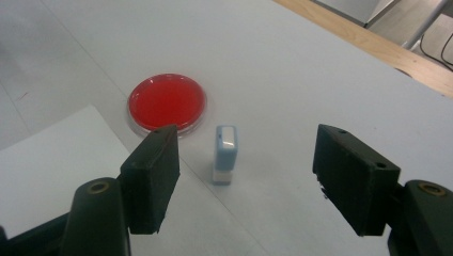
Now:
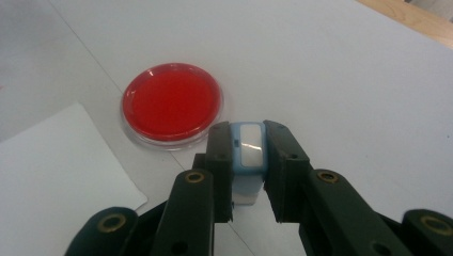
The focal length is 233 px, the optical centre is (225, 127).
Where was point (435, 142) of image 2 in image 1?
[367, 132]
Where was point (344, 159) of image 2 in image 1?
[299, 145]
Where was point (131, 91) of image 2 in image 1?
[136, 95]
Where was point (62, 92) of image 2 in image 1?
[77, 96]
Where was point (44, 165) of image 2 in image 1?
[67, 152]
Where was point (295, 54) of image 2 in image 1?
[265, 67]
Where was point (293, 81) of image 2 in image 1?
[262, 88]
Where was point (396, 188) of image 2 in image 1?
hidden
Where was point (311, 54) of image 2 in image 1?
[278, 67]
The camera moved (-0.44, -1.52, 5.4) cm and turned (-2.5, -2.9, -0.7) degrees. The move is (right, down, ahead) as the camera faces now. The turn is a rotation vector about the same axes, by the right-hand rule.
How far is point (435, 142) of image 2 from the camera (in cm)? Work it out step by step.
In image 1: (367, 132)
Lens distortion: small
With the camera's turn undone = (367, 132) rotated by (2.5, 2.9, 0.7) degrees = (384, 124)
Shift in x = 384 - 435 = -51 px
Pixels from centre = 384 - 225 = 159 px
Depth = (focal length * move right - pixels from centre * move ahead) / shift = (233 * (-0.44) - 159 * 5.4) / (-51) = (-102.52 - 858.6) / (-51) = -961.12 / (-51) = 18.8 cm
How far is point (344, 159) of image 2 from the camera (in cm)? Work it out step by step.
In image 1: (299, 145)
Lens distortion: small
With the camera's turn undone = (299, 145) rotated by (2.5, 2.9, 0.7) degrees = (312, 136)
Shift in x = 312 - 344 = -32 px
Pixels from centre = 312 - 225 = 87 px
Depth = (focal length * move right - pixels from centre * move ahead) / shift = (233 * (-0.44) - 87 * 5.4) / (-32) = (-102.52 - 469.8) / (-32) = -572.32 / (-32) = 17.9 cm
